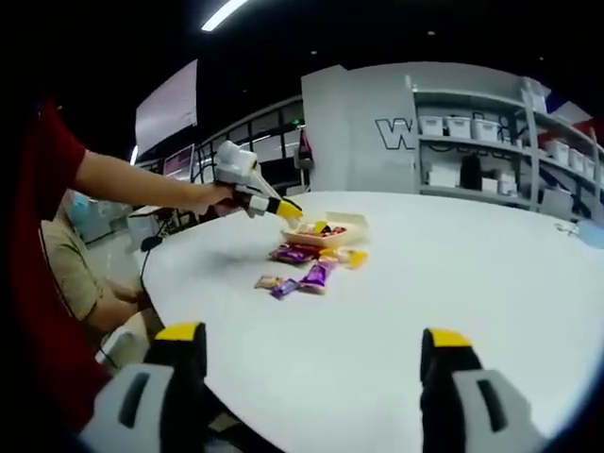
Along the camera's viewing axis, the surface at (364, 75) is 2053 millimetres out.
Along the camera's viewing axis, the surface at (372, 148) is 2419 millimetres out.
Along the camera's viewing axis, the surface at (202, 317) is 219 millimetres out.
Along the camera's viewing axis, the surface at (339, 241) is 376 millimetres out.
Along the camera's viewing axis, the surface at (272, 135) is 3570 millimetres out.
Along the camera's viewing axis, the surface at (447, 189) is 1691 millimetres out.
